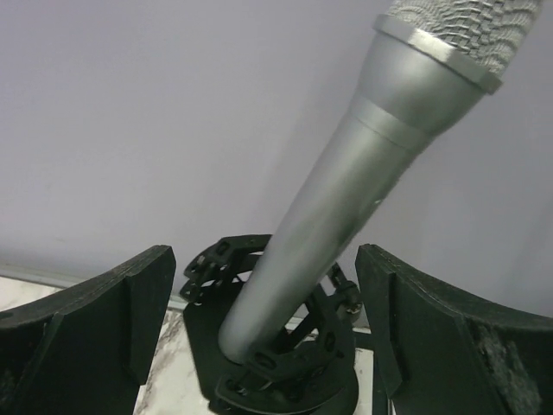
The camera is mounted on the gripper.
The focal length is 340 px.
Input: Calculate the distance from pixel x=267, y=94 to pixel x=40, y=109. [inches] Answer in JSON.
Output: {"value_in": 8.1}
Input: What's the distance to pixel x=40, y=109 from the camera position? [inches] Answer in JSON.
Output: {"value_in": 11.6}
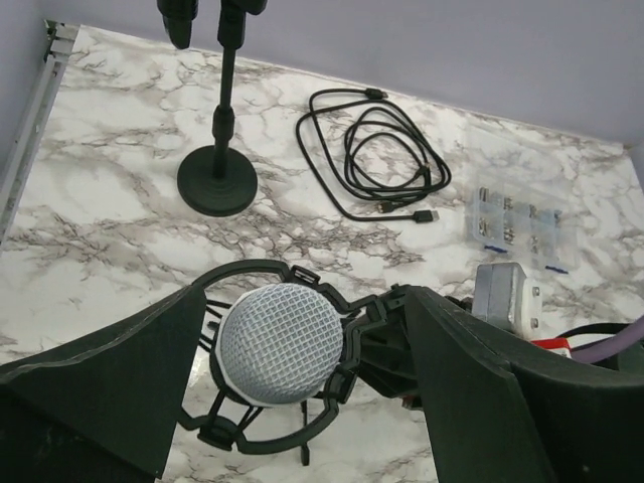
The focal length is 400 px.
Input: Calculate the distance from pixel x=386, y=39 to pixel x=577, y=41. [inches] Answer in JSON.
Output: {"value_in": 12.4}
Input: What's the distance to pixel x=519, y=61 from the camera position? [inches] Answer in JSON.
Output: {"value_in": 26.8}
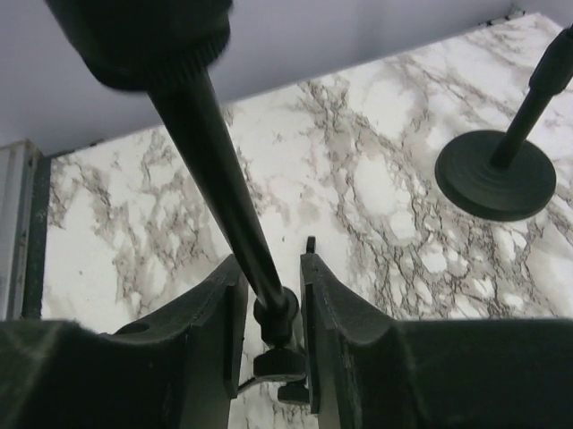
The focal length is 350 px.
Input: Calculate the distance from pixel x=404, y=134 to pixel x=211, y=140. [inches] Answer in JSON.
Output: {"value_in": 14.8}
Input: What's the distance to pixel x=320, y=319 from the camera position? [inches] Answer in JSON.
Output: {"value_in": 3.1}
